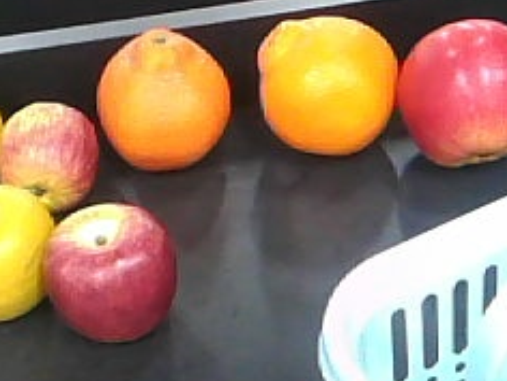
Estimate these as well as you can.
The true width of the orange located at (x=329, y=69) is 8.7 cm.
